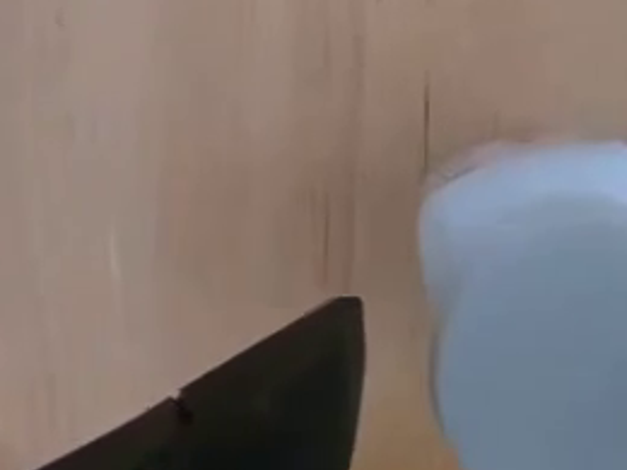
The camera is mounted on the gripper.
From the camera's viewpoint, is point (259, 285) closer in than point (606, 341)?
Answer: No.
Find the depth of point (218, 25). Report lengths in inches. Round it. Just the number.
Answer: 7
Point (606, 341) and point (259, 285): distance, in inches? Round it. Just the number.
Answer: 4
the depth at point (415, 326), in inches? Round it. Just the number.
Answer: 7
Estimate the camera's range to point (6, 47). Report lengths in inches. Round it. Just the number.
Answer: 7
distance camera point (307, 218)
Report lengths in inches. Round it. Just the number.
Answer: 7
